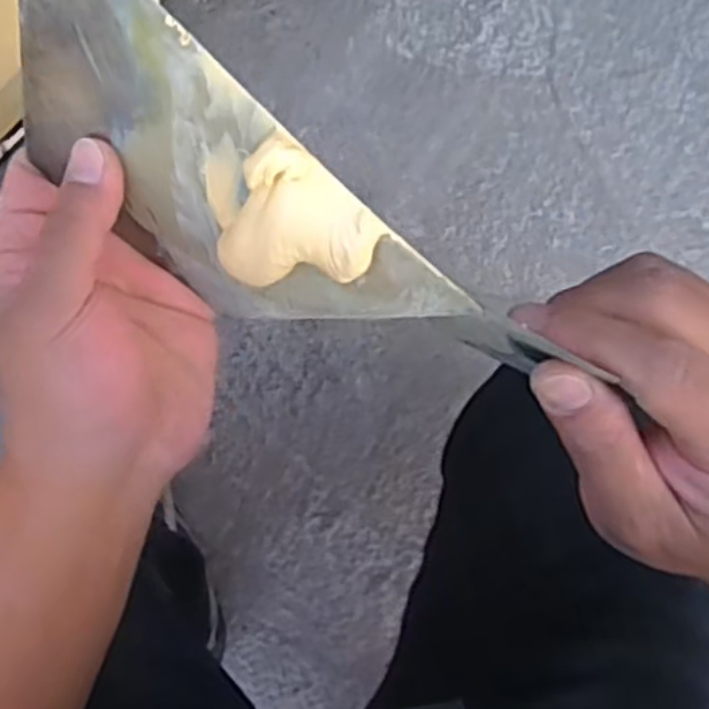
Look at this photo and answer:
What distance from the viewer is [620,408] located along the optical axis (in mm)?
286

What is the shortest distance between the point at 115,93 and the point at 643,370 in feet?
0.608

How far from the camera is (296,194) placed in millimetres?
247

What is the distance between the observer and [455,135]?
2.949 ft

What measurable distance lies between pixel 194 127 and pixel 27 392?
0.103 meters

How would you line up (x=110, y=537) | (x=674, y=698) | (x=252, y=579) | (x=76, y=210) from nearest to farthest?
(x=76, y=210) → (x=110, y=537) → (x=674, y=698) → (x=252, y=579)

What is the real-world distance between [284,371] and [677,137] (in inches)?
19.10

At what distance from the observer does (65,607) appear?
295 millimetres

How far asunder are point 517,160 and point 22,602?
73.5cm

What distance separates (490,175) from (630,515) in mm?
646

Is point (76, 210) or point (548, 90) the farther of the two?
point (548, 90)

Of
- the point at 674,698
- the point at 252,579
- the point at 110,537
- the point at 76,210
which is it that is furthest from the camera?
the point at 252,579

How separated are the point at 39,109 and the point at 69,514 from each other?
141 millimetres

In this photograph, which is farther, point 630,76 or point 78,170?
point 630,76

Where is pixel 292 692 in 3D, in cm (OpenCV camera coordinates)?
(-6.2, 31.0, 83.4)

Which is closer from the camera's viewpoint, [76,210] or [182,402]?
[76,210]

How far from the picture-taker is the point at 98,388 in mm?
277

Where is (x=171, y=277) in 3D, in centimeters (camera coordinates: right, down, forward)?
(-7.2, -3.0, 32.2)

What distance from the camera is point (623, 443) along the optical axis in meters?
0.289

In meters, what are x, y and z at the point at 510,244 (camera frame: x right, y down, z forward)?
(0.160, -0.117, 0.885)

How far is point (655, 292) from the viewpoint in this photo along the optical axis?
280mm

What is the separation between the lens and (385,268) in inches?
10.41

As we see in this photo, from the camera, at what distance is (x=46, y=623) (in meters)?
0.291
